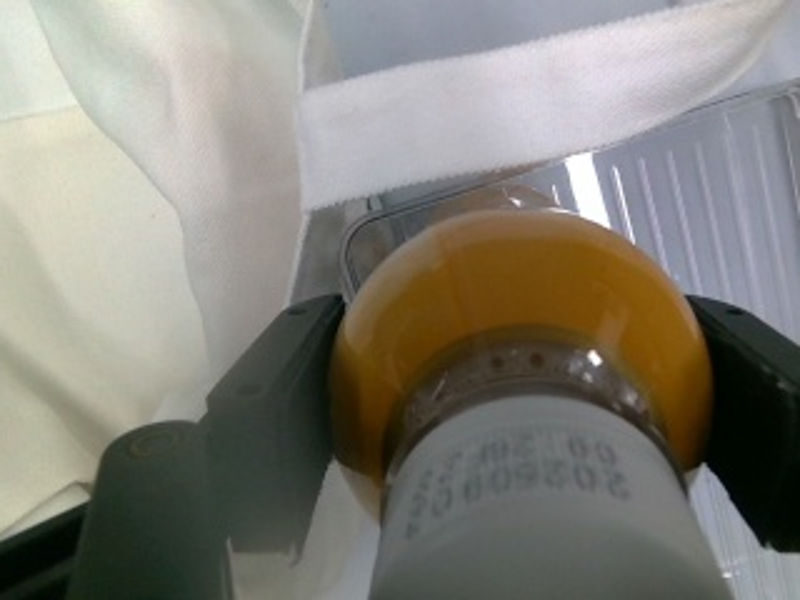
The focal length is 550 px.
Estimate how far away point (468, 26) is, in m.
0.191
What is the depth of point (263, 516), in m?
0.071
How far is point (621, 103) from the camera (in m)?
0.111
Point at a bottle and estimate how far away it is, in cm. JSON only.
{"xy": [523, 381], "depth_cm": 6.7}
